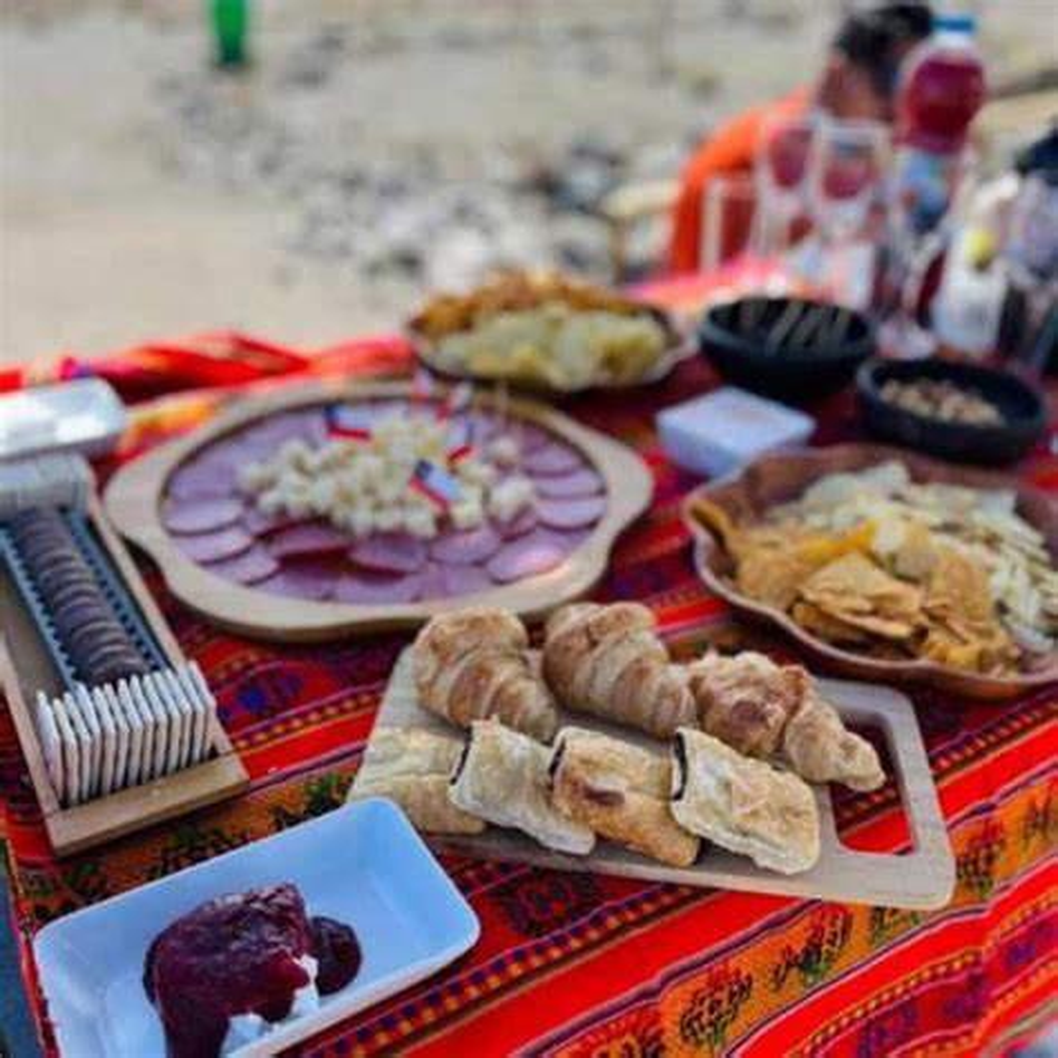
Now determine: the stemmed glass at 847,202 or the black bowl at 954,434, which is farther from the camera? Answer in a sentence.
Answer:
Looking at the stemmed glass at 847,202 and the black bowl at 954,434, the one further back is the stemmed glass.
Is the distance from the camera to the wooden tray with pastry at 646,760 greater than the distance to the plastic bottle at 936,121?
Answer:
No
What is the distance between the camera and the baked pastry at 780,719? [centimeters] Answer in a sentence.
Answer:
Measured from the camera, the baked pastry at 780,719 is 124.8 cm away.
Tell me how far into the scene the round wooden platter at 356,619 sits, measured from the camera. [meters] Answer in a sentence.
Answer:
The distance from the camera to the round wooden platter at 356,619 is 1.392 m.
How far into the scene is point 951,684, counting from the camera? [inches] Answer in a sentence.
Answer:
Relative to the camera, point 951,684 sits at a depth of 53.0 in.
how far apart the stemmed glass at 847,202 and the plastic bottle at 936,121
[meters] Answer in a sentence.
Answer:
The plastic bottle at 936,121 lies at a distance from the stemmed glass at 847,202 of about 0.125 m.
